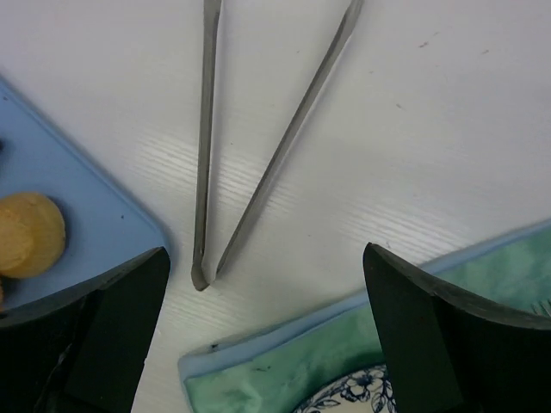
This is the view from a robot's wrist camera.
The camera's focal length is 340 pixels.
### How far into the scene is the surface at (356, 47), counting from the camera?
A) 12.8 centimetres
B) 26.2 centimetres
B)

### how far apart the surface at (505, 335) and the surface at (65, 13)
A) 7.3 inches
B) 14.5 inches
B)

